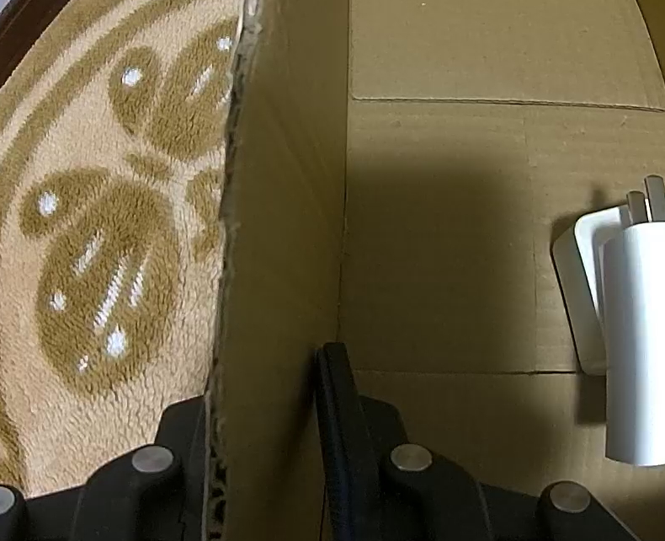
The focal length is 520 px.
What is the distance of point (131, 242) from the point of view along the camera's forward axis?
0.204m

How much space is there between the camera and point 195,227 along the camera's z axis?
0.199m

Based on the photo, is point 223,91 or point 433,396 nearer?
point 433,396

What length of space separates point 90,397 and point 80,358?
0.018m

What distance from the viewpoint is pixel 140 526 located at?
63mm

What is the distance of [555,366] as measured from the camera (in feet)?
0.518

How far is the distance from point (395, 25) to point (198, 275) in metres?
0.126

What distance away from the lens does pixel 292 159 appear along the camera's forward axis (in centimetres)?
9.9

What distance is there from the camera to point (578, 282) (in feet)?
0.481

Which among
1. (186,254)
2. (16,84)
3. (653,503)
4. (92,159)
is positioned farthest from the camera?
(16,84)

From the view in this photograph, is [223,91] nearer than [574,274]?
No

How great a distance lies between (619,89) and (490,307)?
0.343ft

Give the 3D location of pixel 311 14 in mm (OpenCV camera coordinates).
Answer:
(-4, -61, 114)

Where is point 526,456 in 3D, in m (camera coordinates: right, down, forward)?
(0.063, 0.060, 0.151)

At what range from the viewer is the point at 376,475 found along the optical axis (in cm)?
7.8

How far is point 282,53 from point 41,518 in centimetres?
8.9

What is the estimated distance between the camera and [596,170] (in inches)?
6.74

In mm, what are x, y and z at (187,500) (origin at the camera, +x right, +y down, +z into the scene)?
(-21, 36, 72)

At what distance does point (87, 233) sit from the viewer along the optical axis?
211mm

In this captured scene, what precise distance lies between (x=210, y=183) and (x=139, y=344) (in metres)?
0.070

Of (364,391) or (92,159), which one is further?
(92,159)

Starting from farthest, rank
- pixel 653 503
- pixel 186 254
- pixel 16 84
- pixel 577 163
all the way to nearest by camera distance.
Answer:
1. pixel 16 84
2. pixel 186 254
3. pixel 577 163
4. pixel 653 503
